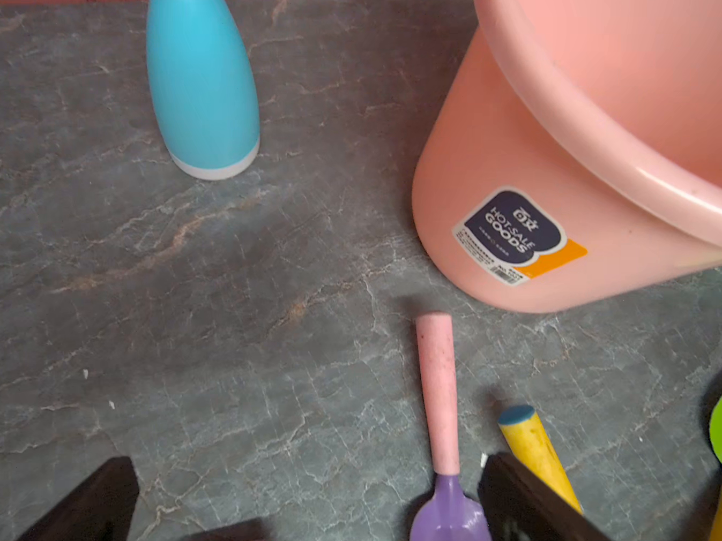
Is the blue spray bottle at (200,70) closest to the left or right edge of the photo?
left
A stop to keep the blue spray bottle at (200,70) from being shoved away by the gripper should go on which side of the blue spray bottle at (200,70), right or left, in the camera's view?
left
